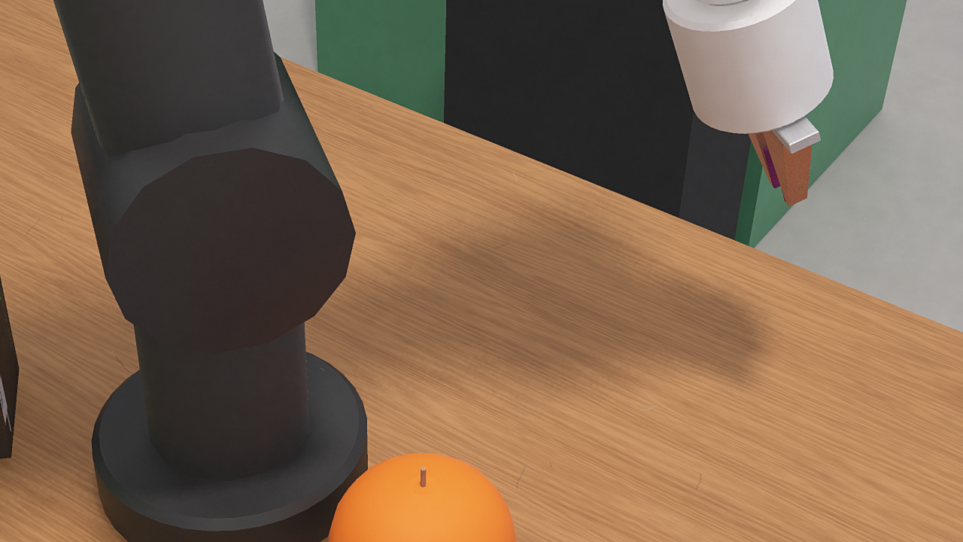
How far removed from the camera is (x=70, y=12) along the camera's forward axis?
568 millimetres

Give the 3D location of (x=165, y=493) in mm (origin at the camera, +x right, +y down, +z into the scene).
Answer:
(-146, 102, 704)

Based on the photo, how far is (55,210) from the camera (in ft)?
3.059

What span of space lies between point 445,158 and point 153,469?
0.347 metres

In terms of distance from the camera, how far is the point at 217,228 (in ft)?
1.977

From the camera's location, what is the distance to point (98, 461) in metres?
0.721

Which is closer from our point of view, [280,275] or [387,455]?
[280,275]

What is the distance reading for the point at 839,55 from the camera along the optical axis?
2.487m

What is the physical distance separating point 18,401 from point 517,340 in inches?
10.58

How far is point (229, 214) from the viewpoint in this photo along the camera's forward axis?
0.601 metres

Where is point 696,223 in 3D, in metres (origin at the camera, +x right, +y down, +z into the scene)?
(0.315, -0.070, 2.242)

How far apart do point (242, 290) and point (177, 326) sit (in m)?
0.030

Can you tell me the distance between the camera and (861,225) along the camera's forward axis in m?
2.554

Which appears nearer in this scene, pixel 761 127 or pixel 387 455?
pixel 761 127

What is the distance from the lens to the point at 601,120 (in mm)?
2162

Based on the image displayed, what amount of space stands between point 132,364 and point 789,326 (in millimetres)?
366

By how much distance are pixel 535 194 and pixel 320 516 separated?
1.035 ft

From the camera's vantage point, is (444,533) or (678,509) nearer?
(444,533)

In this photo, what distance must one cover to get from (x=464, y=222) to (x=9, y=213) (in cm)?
27.7

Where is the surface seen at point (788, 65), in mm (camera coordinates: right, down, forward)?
(137, -92, 684)

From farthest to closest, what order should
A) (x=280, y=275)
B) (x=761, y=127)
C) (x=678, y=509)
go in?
(x=678, y=509), (x=761, y=127), (x=280, y=275)

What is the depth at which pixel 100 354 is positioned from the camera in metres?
0.830

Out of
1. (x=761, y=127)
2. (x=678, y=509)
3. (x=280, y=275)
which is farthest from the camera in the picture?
(x=678, y=509)
